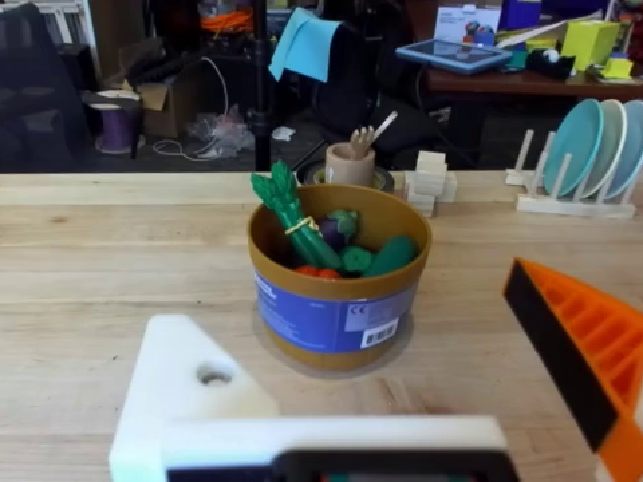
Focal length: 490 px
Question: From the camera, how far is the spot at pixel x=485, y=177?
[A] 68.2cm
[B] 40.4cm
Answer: A

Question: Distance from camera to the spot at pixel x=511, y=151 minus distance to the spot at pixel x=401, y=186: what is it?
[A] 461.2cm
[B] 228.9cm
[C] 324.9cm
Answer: B

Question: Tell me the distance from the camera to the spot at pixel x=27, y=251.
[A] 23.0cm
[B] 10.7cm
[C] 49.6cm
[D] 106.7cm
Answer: C

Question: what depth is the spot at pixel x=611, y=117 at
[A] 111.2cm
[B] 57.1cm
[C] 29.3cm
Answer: B

